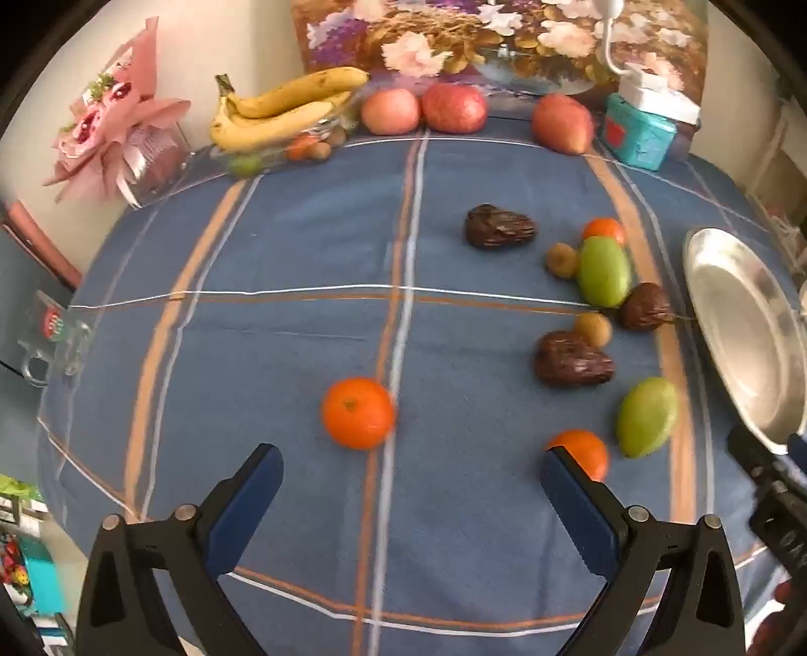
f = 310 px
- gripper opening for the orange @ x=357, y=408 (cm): 4
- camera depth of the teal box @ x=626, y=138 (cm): 23
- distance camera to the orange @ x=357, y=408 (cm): 16
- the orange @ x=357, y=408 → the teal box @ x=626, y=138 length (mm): 417
